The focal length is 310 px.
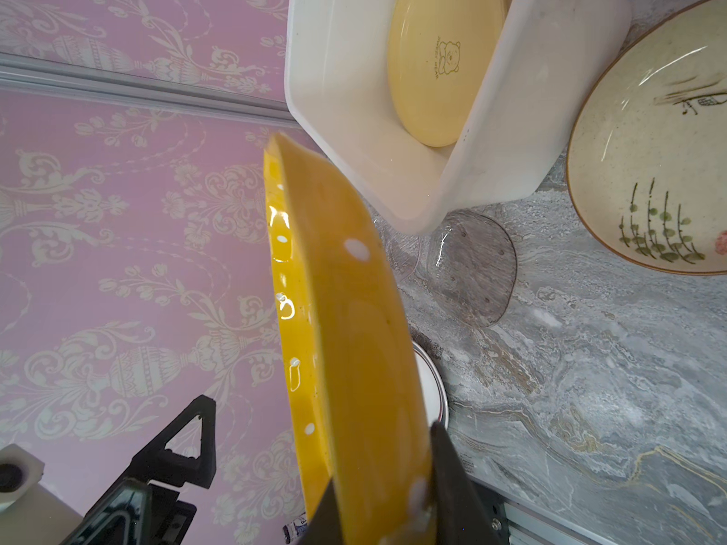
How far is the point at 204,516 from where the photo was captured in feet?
2.018

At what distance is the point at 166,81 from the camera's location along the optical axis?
640 millimetres

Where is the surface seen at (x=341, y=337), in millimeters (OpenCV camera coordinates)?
(-4, 14, 71)

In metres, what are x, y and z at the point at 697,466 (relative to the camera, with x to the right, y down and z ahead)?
(0.290, 0.158, 0.241)

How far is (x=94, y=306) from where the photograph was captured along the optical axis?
0.576 m

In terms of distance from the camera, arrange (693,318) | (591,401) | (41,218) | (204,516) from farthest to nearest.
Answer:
1. (204,516)
2. (41,218)
3. (591,401)
4. (693,318)

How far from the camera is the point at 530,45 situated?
15.8 centimetres

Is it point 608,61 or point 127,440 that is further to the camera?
point 127,440

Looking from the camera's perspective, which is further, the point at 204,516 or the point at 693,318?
the point at 204,516

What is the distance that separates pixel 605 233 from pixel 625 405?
16.4 cm

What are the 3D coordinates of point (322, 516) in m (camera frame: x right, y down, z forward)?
(-0.008, 0.046, 0.064)

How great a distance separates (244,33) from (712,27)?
62.3cm

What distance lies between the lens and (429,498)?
7.1 centimetres

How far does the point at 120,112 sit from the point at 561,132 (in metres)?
0.745

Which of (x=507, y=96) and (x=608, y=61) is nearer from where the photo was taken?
(x=507, y=96)

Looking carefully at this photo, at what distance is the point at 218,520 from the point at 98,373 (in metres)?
0.330

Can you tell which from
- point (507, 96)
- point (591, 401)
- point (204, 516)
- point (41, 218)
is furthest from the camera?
point (204, 516)

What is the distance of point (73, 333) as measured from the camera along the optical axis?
22.04 inches

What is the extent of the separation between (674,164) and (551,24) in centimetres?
16.8

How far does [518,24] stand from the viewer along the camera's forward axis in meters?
0.148

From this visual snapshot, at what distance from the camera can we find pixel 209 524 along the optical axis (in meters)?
0.618

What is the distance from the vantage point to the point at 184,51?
22.69 inches

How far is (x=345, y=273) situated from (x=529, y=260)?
0.334 meters
